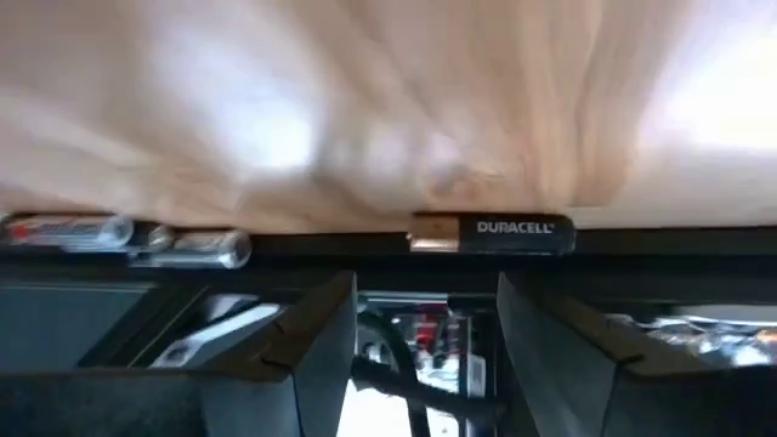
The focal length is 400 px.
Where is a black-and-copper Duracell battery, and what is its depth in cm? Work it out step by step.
Pixel: (508, 234)
Endpoints: (409, 232), (574, 234)
Span in pixels = √((574 - 409)² + (234 - 232)²) = 165 px
True span ≈ 4.5 cm
Distance from the camera = focal length × true span / span in pixels = 400 × 4.5 / 165 = 10.9 cm
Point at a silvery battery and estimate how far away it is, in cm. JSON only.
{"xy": [200, 249], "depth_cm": 14.8}
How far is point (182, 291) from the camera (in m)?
0.161
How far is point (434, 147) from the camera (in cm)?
7.3
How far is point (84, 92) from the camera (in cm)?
6.1
